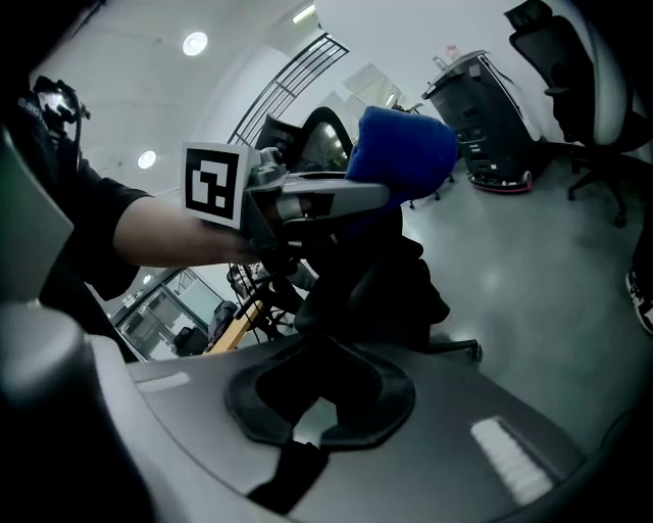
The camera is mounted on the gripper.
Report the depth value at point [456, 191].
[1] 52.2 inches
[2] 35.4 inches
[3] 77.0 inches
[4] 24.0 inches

1

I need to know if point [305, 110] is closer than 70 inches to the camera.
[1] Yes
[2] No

2

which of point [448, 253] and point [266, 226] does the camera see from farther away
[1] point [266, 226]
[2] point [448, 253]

2

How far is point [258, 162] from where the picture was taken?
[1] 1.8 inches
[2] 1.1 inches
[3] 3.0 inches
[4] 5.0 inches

4

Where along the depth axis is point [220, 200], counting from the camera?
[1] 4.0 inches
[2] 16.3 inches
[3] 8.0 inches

1

